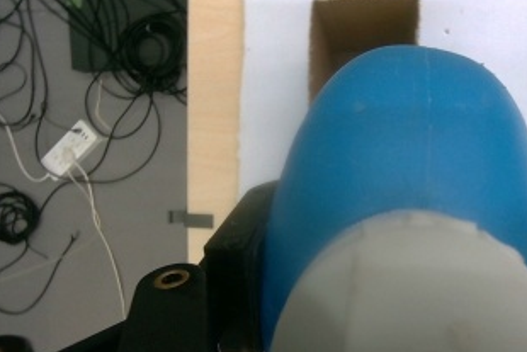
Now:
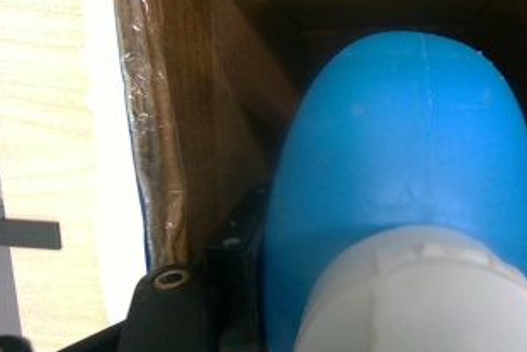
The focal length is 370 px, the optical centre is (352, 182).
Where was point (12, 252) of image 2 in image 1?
[190, 233]
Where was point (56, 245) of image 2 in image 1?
[211, 226]
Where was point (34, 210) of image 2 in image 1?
[202, 208]
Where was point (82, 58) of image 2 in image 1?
[233, 136]
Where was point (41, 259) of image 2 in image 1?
[203, 233]
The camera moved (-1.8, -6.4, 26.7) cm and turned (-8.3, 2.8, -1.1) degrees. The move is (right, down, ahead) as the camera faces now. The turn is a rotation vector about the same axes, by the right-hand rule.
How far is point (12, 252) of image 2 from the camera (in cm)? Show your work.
Same point in image 1: (190, 233)
Lens distortion: small
With the camera's turn undone = (190, 233) rotated by (8.3, -2.8, 1.1) degrees = (169, 176)
Disparity in x = 169 − 12 = 157 px
Pixels from centre = 169 − 352 = -183 px
Depth = (focal length × move right − pixels from centre × move ahead) ÷ disparity = (370 × (-1.8) − (-183) × 26.7) ÷ 157 = (-666 − (-4886.1)) ÷ 157 = 4220.1 ÷ 157 = 26.9 cm
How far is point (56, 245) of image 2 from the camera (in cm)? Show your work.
Same point in image 1: (211, 226)
Lens distortion: small
With the camera's turn undone = (211, 226) rotated by (8.3, -2.8, 1.1) degrees = (190, 170)
Disparity in x = 190 − 56 = 134 px
Pixels from centre = 190 − 352 = -162 px
Depth = (focal length × move right − pixels from centre × move ahead) ÷ disparity = (370 × (-1.8) − (-162) × 26.7) ÷ 134 = (-666 − (-4325.4)) ÷ 134 = 3659.4 ÷ 134 = 27.3 cm
